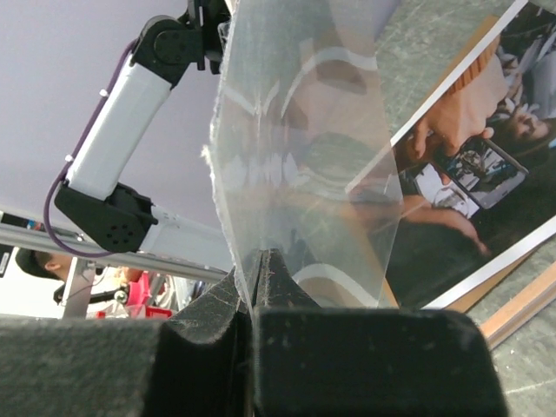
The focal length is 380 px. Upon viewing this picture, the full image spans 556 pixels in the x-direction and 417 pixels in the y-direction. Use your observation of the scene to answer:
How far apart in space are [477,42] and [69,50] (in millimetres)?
692

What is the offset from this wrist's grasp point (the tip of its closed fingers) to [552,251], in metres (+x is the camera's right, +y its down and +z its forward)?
(0.311, 0.030, 0.265)

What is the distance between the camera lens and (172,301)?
1.432 metres

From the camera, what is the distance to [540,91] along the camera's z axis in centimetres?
46.9

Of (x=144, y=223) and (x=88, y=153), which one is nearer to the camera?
(x=88, y=153)

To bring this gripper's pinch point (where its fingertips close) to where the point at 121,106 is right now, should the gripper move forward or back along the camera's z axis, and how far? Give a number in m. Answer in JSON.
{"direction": "forward", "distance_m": 0.302}

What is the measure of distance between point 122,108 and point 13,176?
505mm

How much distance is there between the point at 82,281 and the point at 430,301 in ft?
3.162

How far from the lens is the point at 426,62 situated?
0.650 meters

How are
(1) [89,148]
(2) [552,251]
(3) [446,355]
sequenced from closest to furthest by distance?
(3) [446,355]
(2) [552,251]
(1) [89,148]

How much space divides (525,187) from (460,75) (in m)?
0.221

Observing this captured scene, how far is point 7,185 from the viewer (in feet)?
2.626

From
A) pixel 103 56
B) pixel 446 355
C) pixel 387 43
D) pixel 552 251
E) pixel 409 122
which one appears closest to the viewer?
pixel 446 355

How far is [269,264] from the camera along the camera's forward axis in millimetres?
119

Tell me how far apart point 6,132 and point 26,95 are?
9.4 centimetres

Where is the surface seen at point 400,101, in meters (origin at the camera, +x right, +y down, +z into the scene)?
(0.222, -0.194, 0.679)

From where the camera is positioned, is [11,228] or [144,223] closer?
[144,223]

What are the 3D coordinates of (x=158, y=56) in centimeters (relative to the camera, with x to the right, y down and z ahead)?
(-13.7, -17.4, 43.1)

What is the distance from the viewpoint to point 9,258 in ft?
3.145

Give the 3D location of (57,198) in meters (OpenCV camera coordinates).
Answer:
(-0.274, -0.012, 0.466)

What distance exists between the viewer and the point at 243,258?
116 millimetres

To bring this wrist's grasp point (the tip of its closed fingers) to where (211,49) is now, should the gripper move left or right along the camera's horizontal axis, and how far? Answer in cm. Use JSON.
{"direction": "left", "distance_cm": 7.4}

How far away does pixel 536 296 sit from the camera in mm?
405

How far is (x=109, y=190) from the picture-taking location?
49.6 cm

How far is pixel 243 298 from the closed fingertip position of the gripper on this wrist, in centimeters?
5.8

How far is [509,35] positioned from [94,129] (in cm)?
57.8

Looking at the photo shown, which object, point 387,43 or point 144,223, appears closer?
point 144,223
